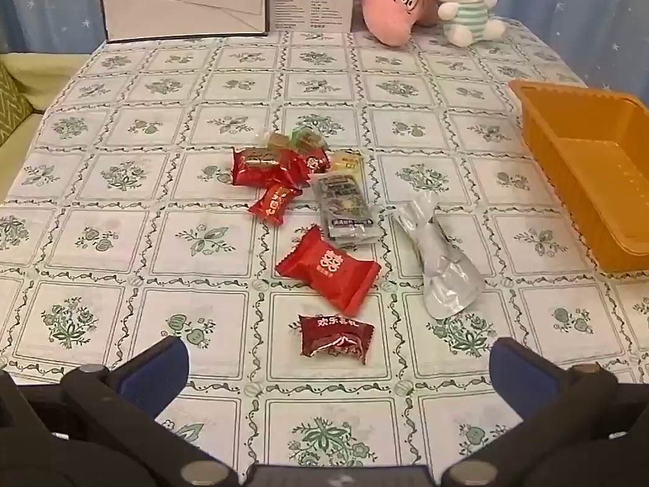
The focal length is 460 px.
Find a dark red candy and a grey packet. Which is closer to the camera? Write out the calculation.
Dark red candy: at (334, 336), depth ≈ 31.0 cm
Grey packet: at (343, 210), depth ≈ 38.9 cm
Compare the depths: 31.0 < 38.9
Closer: dark red candy
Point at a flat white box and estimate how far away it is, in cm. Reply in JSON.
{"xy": [183, 4], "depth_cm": 62.8}
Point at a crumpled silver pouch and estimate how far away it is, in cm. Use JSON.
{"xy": [437, 257], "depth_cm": 36.2}
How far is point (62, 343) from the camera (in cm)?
29.8
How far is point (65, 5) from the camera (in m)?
1.032
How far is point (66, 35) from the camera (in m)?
1.099
